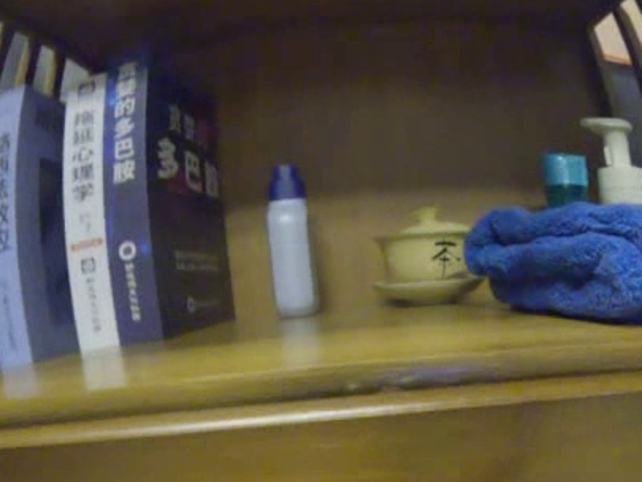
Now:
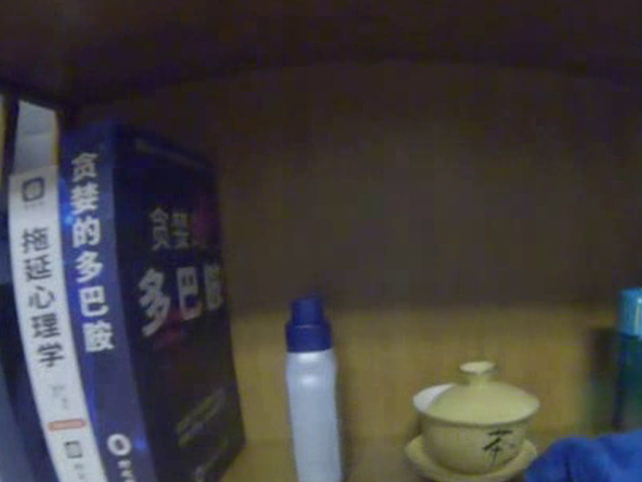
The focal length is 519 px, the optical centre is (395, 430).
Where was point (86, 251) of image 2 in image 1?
[123, 118]
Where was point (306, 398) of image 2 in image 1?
[284, 233]
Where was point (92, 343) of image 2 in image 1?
[119, 176]
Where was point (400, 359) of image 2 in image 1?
[366, 228]
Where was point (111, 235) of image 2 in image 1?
[143, 107]
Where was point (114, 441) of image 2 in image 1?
[124, 248]
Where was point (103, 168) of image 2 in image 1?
[141, 70]
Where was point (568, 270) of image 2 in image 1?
[504, 162]
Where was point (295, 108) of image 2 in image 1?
[277, 59]
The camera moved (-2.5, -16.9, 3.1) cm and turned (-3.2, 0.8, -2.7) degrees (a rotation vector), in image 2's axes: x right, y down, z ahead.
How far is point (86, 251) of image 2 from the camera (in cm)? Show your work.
Same point in image 1: (123, 118)
Lens distortion: too large to triangulate
Depth by eye ≈ 21.3 cm
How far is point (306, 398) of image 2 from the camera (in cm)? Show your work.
Same point in image 1: (284, 233)
Lens distortion: too large to triangulate
Depth by eye ≈ 31.3 cm
